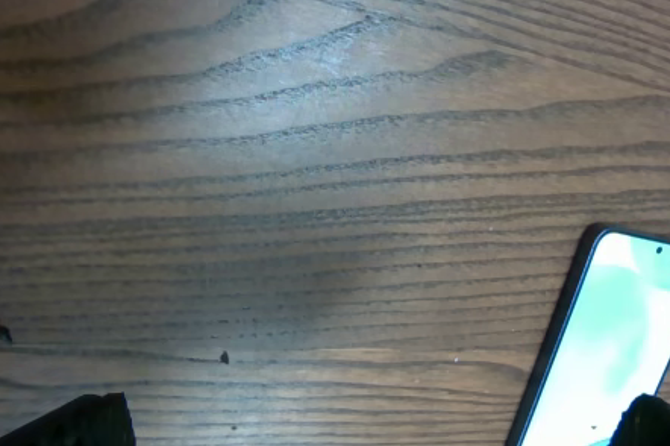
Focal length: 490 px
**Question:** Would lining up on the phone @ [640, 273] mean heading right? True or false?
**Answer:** true

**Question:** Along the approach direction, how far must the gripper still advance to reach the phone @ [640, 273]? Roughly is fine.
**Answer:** 0.12m

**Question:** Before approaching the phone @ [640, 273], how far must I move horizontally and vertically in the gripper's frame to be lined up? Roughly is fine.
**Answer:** right by 0.13m, then down by 0.03m

